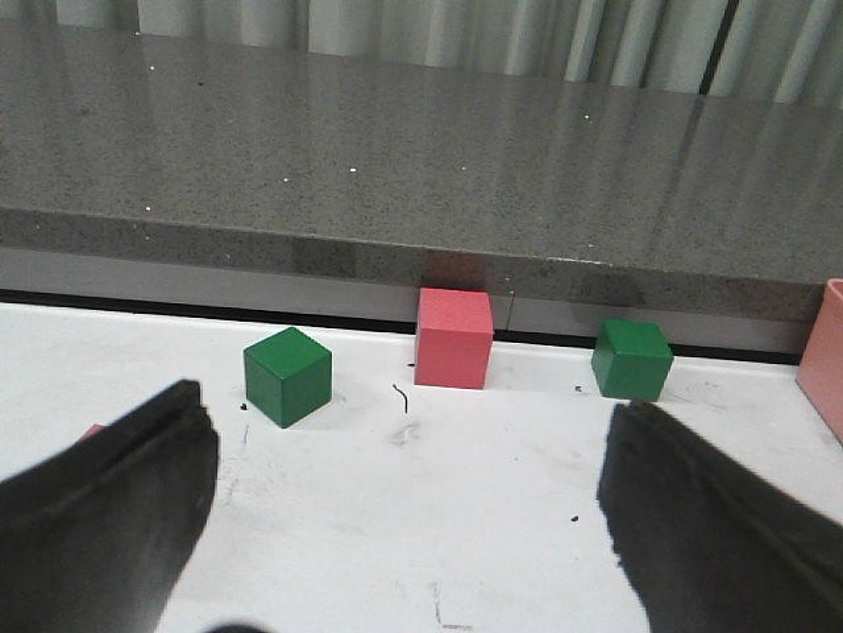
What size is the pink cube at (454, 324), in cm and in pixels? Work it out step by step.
Real size ≈ 8.1 cm
Edge pixels: (451, 387), (457, 291)
Size in the image = √((457 − 451)² + (387 − 291)²) = 96 px
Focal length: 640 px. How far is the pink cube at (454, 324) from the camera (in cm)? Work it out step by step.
Distance from the camera = focal length × real size ÷ size in the image = 640 × 8.1 ÷ 96 = 54.0 cm
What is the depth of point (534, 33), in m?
1.07
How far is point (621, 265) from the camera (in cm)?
55.9
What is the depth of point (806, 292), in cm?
57.1
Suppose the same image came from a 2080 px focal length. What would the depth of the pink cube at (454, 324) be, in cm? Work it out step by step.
Distance from the camera = focal length × real size ÷ size in the image = 2080 × 8.1 ÷ 96 = 175.5 cm
